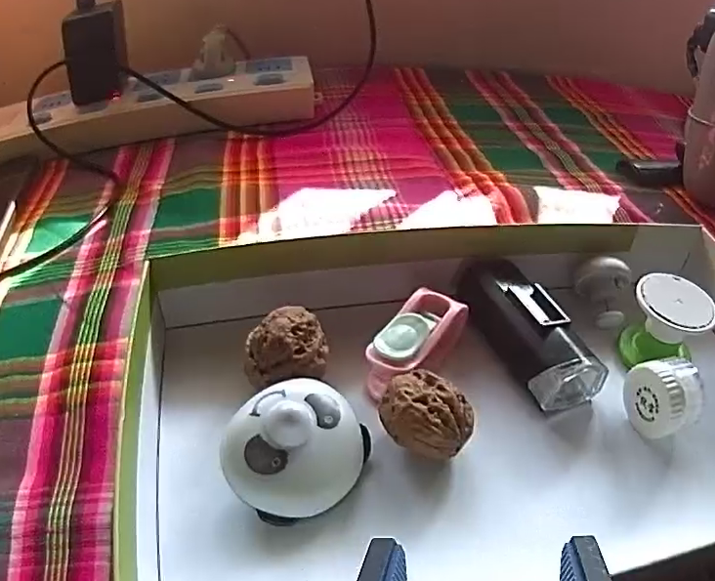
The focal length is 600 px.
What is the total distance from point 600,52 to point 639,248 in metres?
0.35

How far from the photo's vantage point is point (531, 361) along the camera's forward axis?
199 millimetres

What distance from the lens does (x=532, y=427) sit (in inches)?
7.74

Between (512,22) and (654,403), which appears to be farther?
(512,22)

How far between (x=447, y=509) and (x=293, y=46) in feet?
1.40

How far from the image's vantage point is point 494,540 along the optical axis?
0.535 feet

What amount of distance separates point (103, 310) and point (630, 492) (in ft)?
0.72

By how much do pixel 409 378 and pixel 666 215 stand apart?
23.0cm

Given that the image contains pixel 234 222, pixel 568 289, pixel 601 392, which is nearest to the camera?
pixel 601 392

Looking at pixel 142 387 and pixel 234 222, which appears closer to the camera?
pixel 142 387

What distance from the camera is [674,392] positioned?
17.6 centimetres

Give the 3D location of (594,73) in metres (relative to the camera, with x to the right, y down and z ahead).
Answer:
(0.215, -0.218, 0.524)

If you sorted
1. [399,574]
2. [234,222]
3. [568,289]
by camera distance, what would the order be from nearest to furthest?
[399,574] < [568,289] < [234,222]

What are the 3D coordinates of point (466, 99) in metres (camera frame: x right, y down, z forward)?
(0.078, -0.150, 0.447)

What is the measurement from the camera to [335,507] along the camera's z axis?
172 mm

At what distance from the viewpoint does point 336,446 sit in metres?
0.17

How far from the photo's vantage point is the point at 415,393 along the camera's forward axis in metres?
0.18

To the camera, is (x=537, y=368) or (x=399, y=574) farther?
(x=537, y=368)

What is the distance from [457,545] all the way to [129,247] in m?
0.21

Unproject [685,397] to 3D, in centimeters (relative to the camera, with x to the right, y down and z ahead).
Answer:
(10.8, 3.3, 17.6)

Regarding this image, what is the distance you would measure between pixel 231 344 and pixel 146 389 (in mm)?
46

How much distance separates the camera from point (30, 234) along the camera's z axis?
30.0 cm

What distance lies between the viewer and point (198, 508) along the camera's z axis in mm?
171
